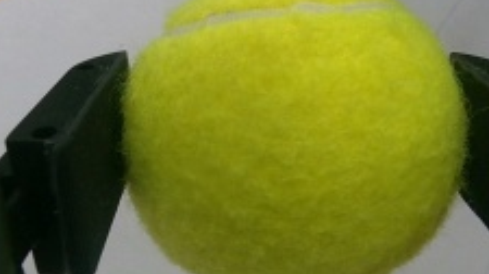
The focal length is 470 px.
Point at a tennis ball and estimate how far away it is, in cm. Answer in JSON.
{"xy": [292, 107], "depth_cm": 7.7}
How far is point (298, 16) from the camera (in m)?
0.082
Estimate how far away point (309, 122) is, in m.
0.077
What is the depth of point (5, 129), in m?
0.290
